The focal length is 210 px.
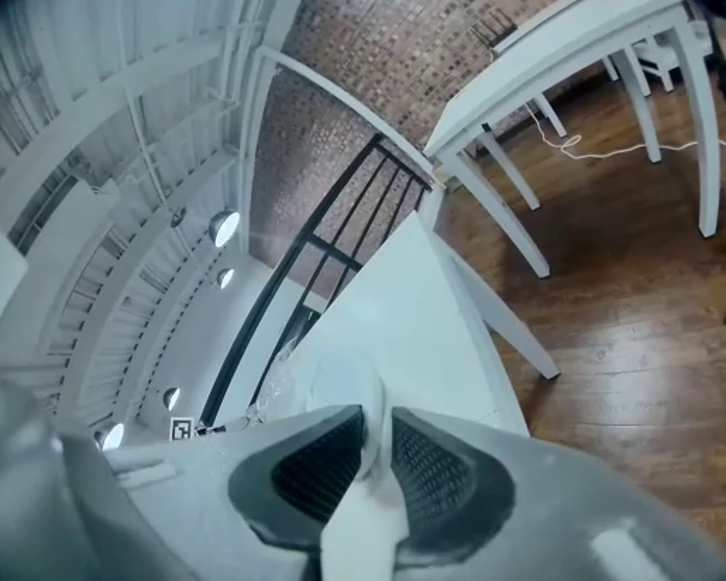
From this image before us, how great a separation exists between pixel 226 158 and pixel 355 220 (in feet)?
7.696

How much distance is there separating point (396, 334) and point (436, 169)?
2238mm

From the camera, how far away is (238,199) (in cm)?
382.0

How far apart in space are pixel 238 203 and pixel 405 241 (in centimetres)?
476.7

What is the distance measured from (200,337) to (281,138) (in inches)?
195.59

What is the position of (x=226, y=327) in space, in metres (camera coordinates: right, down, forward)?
(-3.656, 0.958, 5.180)

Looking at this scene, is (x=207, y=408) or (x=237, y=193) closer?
(x=207, y=408)

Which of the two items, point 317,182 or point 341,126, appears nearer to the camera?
point 341,126

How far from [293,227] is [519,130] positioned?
4.024 meters

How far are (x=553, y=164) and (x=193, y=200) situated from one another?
15.142 feet

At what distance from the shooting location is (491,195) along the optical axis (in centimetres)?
60.1

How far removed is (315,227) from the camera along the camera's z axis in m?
1.517

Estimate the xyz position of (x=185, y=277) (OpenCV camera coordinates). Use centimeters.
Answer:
(-372.5, -31.6, 382.4)

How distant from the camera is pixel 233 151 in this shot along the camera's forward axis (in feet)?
9.438

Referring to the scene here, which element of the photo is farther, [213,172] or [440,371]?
[213,172]

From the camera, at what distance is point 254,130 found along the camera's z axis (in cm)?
247.7

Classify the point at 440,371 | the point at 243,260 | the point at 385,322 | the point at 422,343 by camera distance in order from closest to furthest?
the point at 440,371 → the point at 422,343 → the point at 385,322 → the point at 243,260

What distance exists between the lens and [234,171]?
3.356m

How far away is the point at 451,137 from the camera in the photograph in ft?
1.653

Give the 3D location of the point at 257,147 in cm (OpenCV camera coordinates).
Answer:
(-161.5, -216.7, 277.1)

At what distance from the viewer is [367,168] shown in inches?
100.88

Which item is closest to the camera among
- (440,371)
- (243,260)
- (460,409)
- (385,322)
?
(460,409)

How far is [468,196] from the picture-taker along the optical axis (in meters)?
1.738
